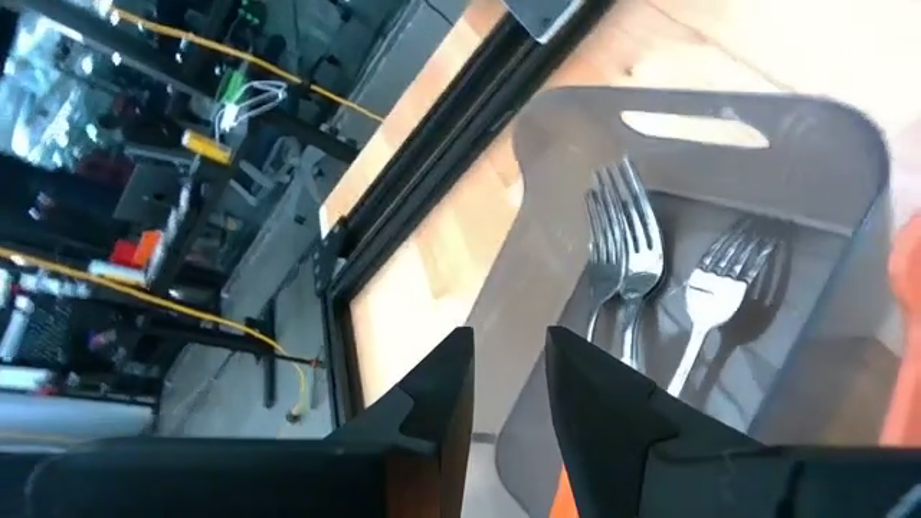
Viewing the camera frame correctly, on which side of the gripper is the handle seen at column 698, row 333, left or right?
right
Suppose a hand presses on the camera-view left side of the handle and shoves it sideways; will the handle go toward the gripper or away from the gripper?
away from the gripper
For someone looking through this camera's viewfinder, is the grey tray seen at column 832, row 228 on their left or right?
right
